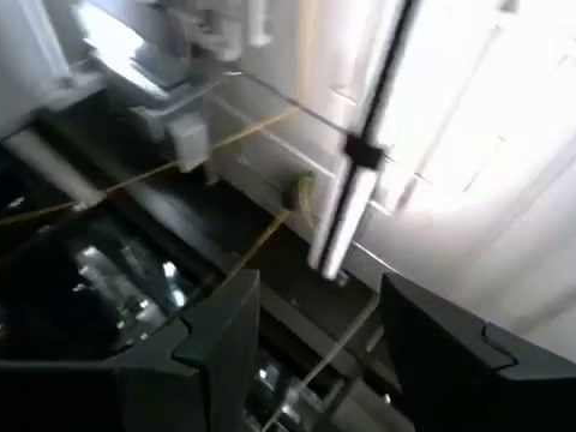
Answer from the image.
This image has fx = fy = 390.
**what depth is point column 88, row 219 at
Options: 3.80 m | 0.97 m | 1.92 m**
3.80 m

**what depth is point column 237, row 159 at
Options: 2.92 m | 6.20 m**
2.92 m

**what depth is point column 303, row 81 at
Options: 1.94 m | 3.92 m**
1.94 m

